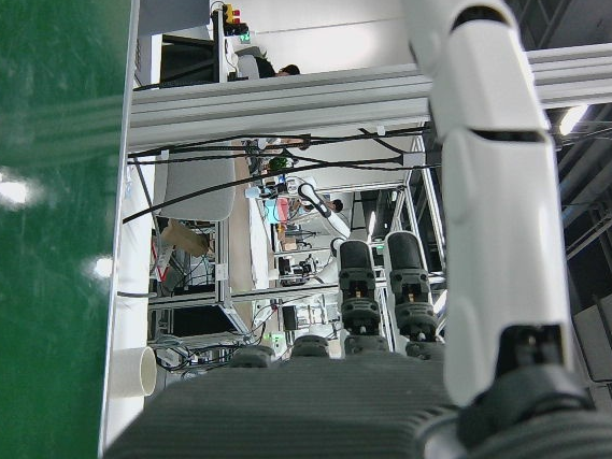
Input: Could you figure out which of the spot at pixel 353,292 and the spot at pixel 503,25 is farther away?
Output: The spot at pixel 353,292 is the more distant one.
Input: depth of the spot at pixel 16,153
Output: About 216 millimeters.
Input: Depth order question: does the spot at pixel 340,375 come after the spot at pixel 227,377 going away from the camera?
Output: yes
